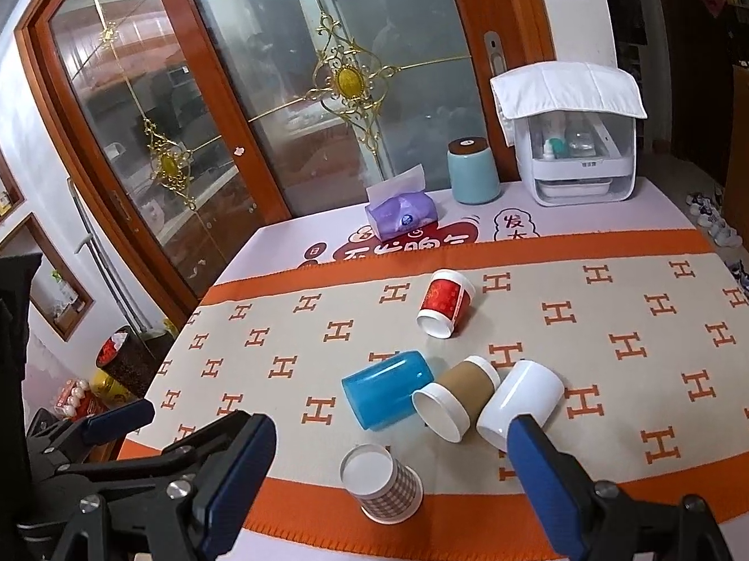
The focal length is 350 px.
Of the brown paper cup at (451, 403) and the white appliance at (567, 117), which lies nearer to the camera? Of the brown paper cup at (451, 403) and the white appliance at (567, 117), the shallower in depth is the brown paper cup.
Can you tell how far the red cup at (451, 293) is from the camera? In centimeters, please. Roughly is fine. Looking through the camera, the red cup at (451, 293) is about 46 cm away.
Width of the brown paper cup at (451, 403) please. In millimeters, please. The brown paper cup at (451, 403) has a width of 59 mm.
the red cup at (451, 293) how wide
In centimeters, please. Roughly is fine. For the red cup at (451, 293), the width is 6 cm.
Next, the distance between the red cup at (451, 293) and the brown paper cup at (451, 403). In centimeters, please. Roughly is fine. The vector from the red cup at (451, 293) to the brown paper cup at (451, 403) has a length of 17 cm.
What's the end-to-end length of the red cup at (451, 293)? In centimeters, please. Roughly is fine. Lengthwise, the red cup at (451, 293) comes in at around 10 cm.
